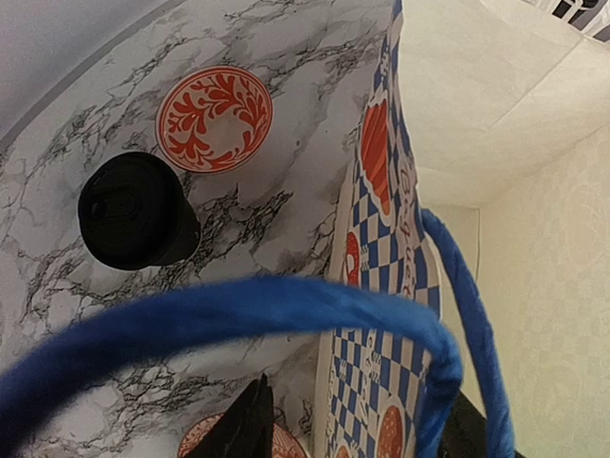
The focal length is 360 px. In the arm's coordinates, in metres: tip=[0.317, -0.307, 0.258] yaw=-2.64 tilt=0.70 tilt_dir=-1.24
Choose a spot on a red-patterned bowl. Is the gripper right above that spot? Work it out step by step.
Red-patterned bowl: at (214, 119)
Spot straight below the gripper: (316, 331)
Error right in the picture: about -0.110 m
Error up in the picture: about 0.214 m
Picture right, in the arm's axes = (cos(yaw), sin(yaw)) = (cos(-2.64), sin(-2.64)) = (-0.877, -0.481)
Picture up, in the arm's axes = (-sin(yaw), cos(yaw)) = (0.481, -0.877)
Move = error right * picture right + error up * picture up = -0.110 * (-0.877, -0.481) + 0.214 * (0.481, -0.877) = (0.199, -0.135) m
Target = tip + move = (0.317, -0.307) + (0.199, -0.135) = (0.516, -0.442) m
Length of the move = sqrt(0.199^2 + (-0.135)^2) = 0.240 m
Lined up (within 0.02 m)? 0.240 >= 0.02, so no
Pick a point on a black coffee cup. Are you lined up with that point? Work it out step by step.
Black coffee cup: at (139, 222)
Spot straight below the gripper: (316, 331)
Error right in the picture: about -0.130 m
Error up in the picture: about 0.078 m
Picture right, in the arm's axes = (cos(yaw), sin(yaw)) = (cos(-2.64), sin(-2.64)) = (-0.877, -0.481)
Picture up, in the arm's axes = (-sin(yaw), cos(yaw)) = (0.481, -0.877)
Move = error right * picture right + error up * picture up = -0.130 * (-0.877, -0.481) + 0.078 * (0.481, -0.877) = (0.152, -0.006) m
Target = tip + move = (0.317, -0.307) + (0.152, -0.006) = (0.469, -0.313) m
Length of the move = sqrt(0.152^2 + (-0.006)^2) = 0.152 m
Lined up (within 0.02 m)? 0.152 >= 0.02, so no
